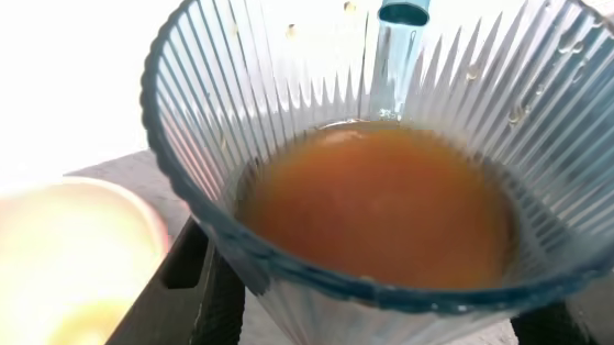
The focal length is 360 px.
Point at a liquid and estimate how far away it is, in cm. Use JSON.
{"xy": [374, 202], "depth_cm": 11.9}
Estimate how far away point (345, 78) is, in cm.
12.9
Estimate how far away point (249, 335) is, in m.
0.224
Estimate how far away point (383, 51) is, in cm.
12.4
